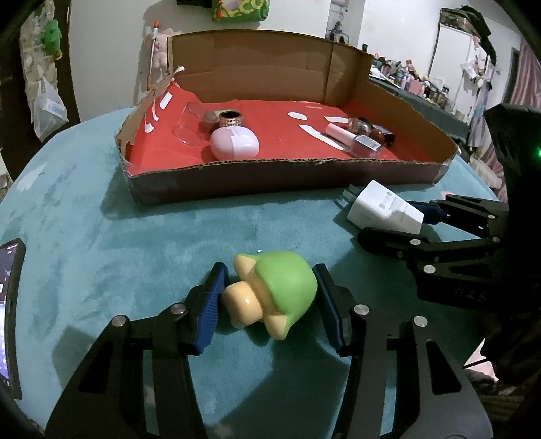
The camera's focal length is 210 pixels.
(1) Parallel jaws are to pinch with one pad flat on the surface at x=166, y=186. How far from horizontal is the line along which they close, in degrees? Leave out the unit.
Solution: 15
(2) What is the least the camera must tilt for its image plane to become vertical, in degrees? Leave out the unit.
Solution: 49
